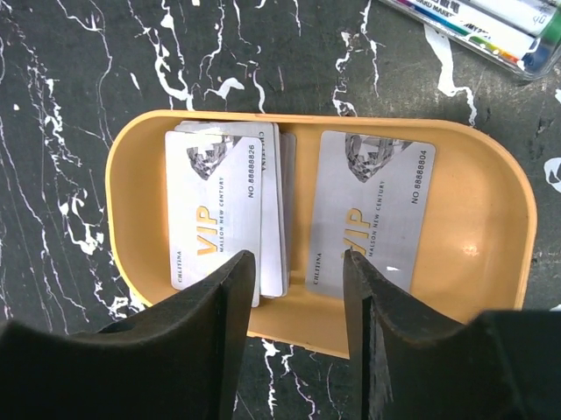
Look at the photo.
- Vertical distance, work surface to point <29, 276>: 0 inches
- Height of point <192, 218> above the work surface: 1 inch
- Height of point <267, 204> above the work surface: 1 inch
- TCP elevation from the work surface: 2 inches
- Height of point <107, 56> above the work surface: 0 inches
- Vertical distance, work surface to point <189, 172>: 1 inch
